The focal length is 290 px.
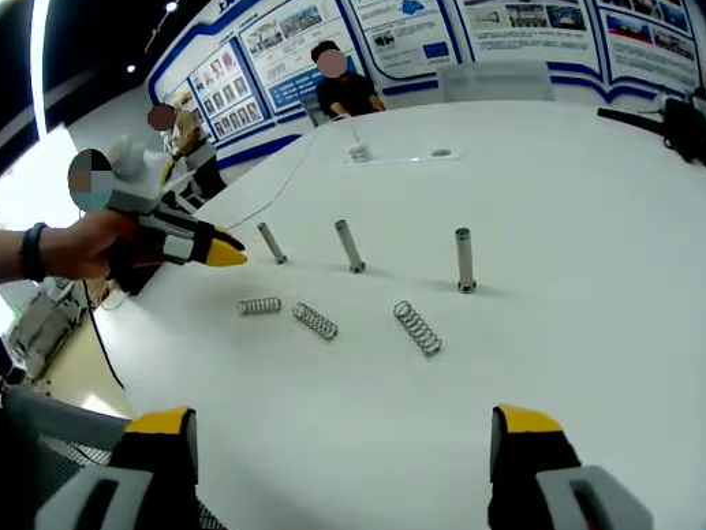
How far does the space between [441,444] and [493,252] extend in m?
0.187

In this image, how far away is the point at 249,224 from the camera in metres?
0.517

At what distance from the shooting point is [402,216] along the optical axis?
362 millimetres

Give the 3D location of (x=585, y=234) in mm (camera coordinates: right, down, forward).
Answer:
(246, -36, 231)

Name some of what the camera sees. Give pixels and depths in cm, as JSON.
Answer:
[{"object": "springs", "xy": [314, 323], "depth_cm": 24.9}]

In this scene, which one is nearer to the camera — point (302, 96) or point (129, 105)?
point (302, 96)

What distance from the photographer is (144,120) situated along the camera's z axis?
3.363 m

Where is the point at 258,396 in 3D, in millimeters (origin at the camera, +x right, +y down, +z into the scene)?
(-78, 109, 213)

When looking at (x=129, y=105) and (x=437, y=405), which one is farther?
(x=129, y=105)

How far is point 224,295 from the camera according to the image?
1.152 ft

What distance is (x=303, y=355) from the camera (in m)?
0.235

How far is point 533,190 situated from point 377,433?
343 mm

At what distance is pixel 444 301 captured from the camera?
234 mm

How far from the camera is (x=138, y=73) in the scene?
9.395ft

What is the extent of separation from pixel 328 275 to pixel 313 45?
253.0 cm

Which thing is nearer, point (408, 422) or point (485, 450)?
point (485, 450)

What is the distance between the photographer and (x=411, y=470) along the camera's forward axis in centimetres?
13.7

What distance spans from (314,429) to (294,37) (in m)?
2.823
